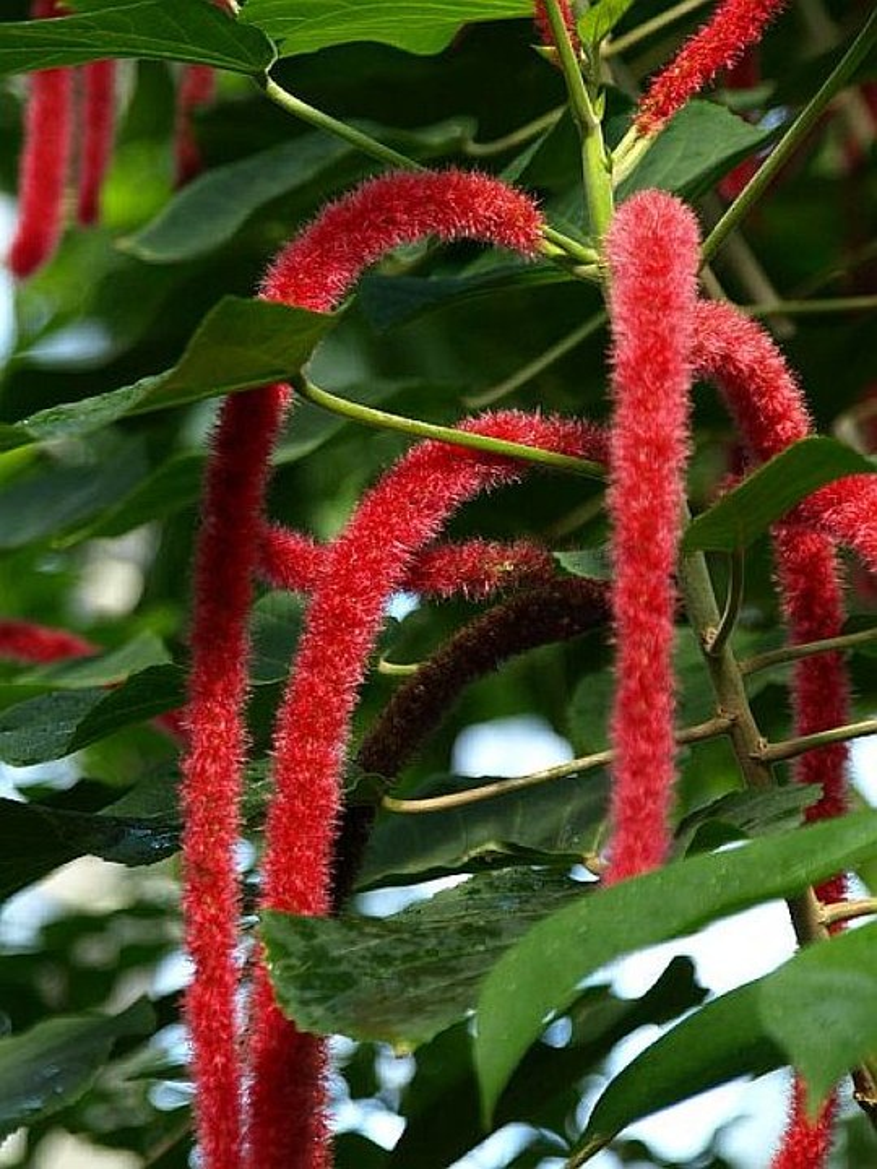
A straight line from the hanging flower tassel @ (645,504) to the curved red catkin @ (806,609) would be 187 mm long.
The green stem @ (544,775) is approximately 4 mm in width.
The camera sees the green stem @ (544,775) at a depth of 1122 mm.
